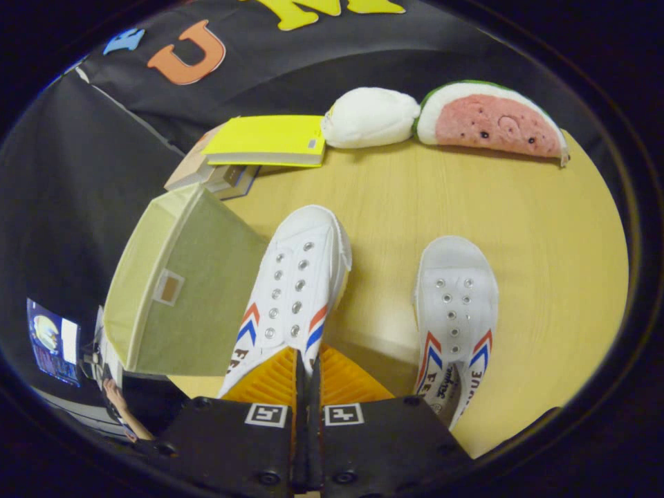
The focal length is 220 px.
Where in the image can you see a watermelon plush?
(493, 123)

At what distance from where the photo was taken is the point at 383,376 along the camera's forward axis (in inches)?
7.89

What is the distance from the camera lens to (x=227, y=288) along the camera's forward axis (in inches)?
10.58

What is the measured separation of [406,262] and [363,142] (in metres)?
0.251

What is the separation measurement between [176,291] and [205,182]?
32.0 centimetres

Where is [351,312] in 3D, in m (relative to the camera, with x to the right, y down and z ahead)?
(0.024, 0.088, 0.259)

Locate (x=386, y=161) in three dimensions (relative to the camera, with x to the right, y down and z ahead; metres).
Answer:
(0.103, -0.184, 0.373)

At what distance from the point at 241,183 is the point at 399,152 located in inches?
13.36

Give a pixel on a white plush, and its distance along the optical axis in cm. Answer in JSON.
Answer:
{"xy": [371, 117], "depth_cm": 30.5}

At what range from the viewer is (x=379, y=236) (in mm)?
303

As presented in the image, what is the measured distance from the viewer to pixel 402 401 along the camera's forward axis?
6.5cm

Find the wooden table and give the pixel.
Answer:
(552,277)

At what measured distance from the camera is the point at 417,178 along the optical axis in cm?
32.9

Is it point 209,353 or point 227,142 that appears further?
point 227,142

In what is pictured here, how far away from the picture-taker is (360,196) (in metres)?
0.353

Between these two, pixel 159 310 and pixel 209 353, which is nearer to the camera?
pixel 159 310

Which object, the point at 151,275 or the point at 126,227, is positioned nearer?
the point at 151,275

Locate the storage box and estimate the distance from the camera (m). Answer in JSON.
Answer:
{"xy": [174, 297], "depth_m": 0.189}

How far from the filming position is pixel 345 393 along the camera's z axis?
0.084 metres

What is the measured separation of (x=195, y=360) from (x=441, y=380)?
276 millimetres

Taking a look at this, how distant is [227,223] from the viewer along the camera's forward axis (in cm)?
26.0

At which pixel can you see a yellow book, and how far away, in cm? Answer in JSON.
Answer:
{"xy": [268, 139], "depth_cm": 39.6}
